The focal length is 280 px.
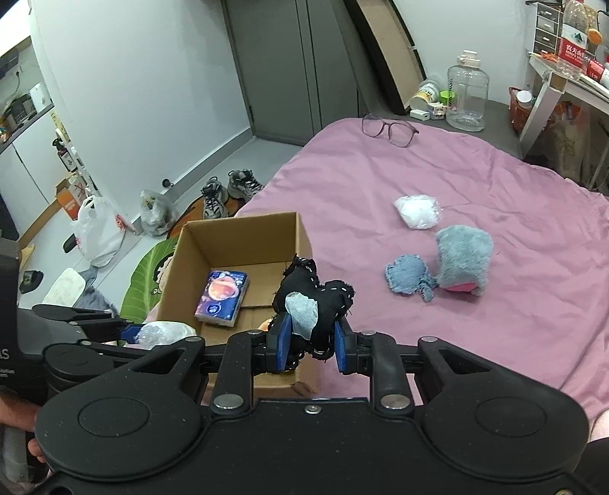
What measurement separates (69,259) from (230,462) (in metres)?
1.816

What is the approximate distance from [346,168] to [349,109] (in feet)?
2.871

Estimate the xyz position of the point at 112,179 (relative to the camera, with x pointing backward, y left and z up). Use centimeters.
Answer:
(-103.3, 91.2, 32.8)

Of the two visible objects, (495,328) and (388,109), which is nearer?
(495,328)

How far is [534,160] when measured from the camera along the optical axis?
32.08 inches

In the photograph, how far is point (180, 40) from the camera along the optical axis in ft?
3.213

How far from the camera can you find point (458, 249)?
0.965 ft

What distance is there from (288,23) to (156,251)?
1.214m

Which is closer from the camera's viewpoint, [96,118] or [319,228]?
[319,228]

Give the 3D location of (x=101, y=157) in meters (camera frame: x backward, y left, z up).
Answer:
(-0.939, 0.924, 0.410)

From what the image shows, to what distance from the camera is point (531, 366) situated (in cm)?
24.5

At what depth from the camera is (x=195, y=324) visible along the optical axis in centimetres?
34.2

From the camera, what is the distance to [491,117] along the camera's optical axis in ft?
2.339

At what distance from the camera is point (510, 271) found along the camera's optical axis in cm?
33.8

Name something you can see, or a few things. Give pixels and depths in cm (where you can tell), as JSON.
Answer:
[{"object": "blue tissue pack", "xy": [222, 294], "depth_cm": 35.2}, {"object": "clear water jug", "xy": [466, 95]}, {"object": "open cardboard box", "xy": [244, 232], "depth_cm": 36.2}, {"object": "black stitched fabric toy", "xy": [316, 301], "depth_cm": 13.8}]

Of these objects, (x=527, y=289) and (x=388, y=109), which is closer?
(x=527, y=289)

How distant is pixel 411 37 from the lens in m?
0.814

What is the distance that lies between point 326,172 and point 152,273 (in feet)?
2.959
